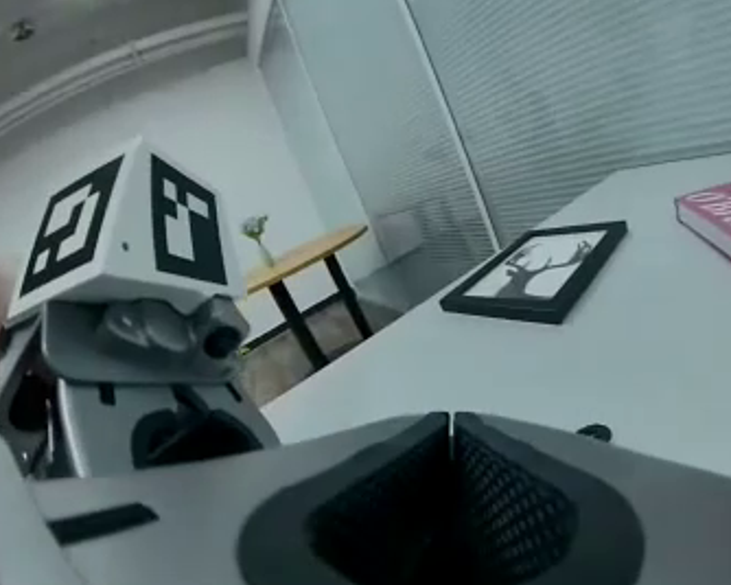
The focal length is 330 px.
Work out how far point <721, 158> is from the camera's viewpoint. Answer in a sentence.
I'd estimate 333 mm.
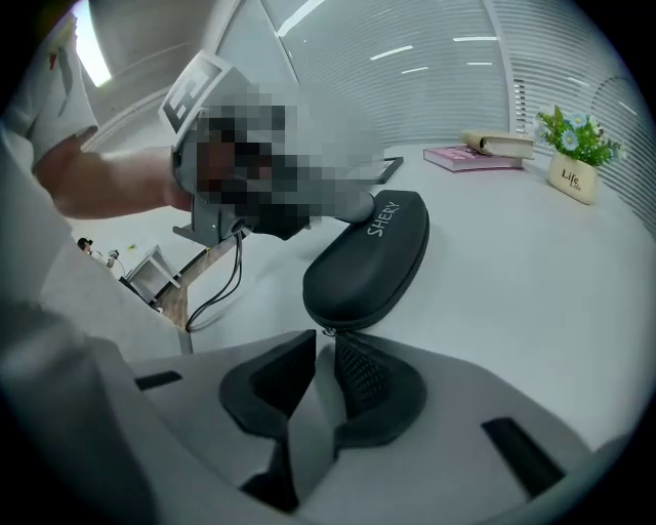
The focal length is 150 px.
Work out how far point <282, 324> is from the camera's viewpoint. Answer in a sentence.
I'd estimate 136 mm.
